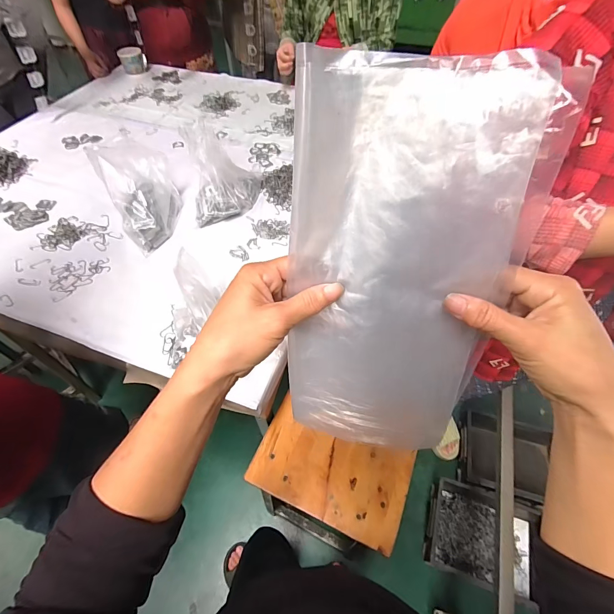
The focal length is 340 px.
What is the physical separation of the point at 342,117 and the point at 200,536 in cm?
129.7

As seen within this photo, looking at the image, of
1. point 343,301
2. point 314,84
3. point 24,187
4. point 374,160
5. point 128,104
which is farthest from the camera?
point 128,104

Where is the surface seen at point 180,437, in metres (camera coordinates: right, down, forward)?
(-0.087, 0.090, 0.235)

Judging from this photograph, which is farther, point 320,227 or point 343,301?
point 343,301

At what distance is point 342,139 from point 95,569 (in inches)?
12.55

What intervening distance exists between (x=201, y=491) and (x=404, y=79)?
4.358ft

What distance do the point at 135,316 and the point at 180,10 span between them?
1.237 m

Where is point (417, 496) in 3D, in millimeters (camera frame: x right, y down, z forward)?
(391, 672, 1203)

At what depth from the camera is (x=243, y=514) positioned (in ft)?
3.837

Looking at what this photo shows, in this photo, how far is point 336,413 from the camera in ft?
1.021

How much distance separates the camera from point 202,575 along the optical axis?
1037 mm

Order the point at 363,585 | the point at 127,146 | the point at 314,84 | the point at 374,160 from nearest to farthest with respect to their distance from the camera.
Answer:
1. the point at 314,84
2. the point at 374,160
3. the point at 363,585
4. the point at 127,146

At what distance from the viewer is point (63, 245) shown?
811mm

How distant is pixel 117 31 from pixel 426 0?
4.520ft

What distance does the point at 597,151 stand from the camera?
388 millimetres

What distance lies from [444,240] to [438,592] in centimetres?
126.2

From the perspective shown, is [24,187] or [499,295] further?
[24,187]

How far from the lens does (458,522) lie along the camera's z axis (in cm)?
108.1

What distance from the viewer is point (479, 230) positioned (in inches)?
8.30

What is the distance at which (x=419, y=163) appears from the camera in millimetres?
205

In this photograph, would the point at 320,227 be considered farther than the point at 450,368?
No

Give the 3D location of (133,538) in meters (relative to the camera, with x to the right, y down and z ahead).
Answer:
(-0.121, 0.162, 0.237)

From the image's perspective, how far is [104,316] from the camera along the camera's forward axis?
28.09 inches
